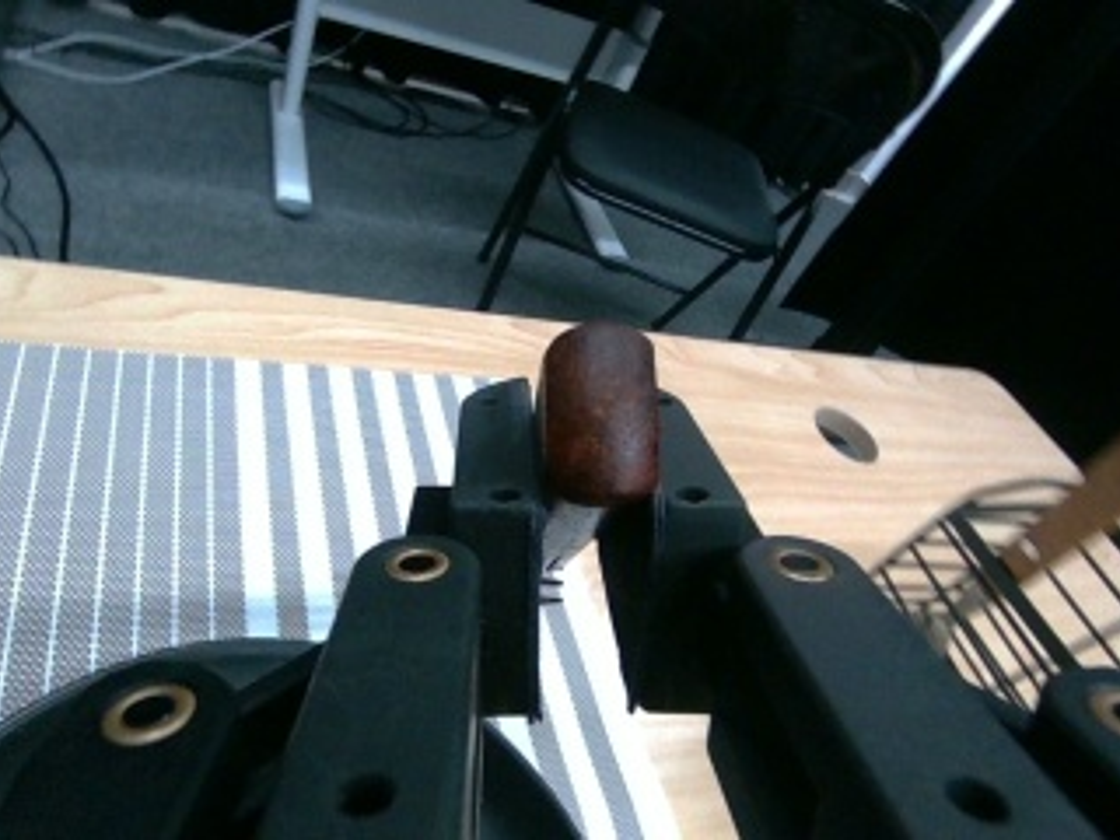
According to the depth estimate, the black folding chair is 39.7 inches from the camera.
